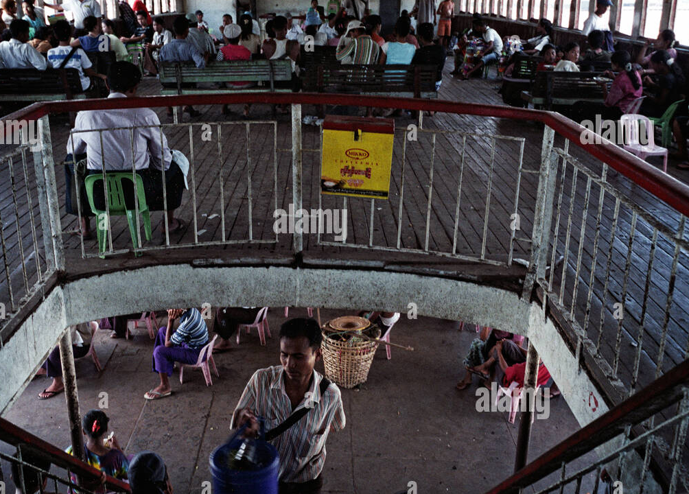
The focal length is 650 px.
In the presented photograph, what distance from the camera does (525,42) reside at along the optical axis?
2010 cm

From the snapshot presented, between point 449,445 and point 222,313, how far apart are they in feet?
12.2

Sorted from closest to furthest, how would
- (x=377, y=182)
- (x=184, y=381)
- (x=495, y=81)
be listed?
(x=377, y=182), (x=184, y=381), (x=495, y=81)

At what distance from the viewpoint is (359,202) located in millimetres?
6699

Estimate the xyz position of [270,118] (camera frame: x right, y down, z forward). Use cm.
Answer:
(-125, -214, 1087)

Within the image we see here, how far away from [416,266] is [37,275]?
2839 mm

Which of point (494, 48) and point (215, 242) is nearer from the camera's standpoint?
point (215, 242)

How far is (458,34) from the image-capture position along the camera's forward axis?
23908 mm

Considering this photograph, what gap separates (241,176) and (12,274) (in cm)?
328

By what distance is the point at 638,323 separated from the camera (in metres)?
4.09

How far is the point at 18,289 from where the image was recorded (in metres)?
4.50

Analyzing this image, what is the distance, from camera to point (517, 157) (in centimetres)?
871

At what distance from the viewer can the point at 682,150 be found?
9.03 meters

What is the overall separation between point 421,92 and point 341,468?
20.1ft

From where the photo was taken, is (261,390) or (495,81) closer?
(261,390)

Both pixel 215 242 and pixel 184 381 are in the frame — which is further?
pixel 184 381

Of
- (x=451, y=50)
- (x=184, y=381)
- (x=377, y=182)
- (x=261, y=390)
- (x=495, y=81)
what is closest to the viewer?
(x=261, y=390)

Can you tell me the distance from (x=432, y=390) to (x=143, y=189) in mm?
4959

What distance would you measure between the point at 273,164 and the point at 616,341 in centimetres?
538

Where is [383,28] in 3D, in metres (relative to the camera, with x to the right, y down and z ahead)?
(1.42, -8.12, 24.52)

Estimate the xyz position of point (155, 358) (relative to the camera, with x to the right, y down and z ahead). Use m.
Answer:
(-2.41, 1.42, 8.20)

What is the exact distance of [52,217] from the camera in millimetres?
4536

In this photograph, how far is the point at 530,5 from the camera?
24.0 m
